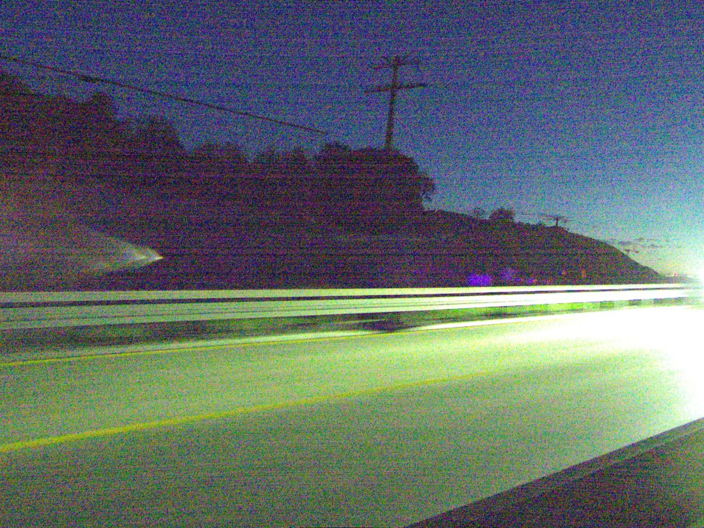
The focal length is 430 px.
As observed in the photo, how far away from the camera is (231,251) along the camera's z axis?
62839mm

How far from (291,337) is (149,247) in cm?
5438

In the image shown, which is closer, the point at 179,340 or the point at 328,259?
the point at 179,340

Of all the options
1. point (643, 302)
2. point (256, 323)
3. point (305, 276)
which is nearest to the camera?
point (256, 323)

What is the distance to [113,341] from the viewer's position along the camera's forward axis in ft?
24.3

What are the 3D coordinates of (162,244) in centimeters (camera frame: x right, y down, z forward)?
(-2586, -257, 5847)

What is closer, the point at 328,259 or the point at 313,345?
the point at 313,345

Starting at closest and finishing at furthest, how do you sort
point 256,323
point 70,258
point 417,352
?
point 417,352
point 256,323
point 70,258

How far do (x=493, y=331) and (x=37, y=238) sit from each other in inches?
2181

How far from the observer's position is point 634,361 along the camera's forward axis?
23.7ft

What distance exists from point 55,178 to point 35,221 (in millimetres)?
25341

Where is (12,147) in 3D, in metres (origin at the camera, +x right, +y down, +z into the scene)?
(-57.08, -18.84, 71.85)

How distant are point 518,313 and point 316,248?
62.2m

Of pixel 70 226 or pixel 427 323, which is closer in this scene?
pixel 427 323

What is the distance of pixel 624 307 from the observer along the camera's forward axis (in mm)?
16106

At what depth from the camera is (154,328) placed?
860 centimetres

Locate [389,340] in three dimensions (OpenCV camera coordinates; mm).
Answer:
(736, 1472, 8634)

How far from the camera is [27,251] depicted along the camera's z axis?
44137 mm

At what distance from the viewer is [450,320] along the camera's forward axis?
11503 millimetres

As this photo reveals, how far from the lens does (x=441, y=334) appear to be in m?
9.59

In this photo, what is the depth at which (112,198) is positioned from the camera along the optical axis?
6910 cm

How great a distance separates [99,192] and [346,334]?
7317cm

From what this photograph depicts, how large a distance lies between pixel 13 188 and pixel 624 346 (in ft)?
248
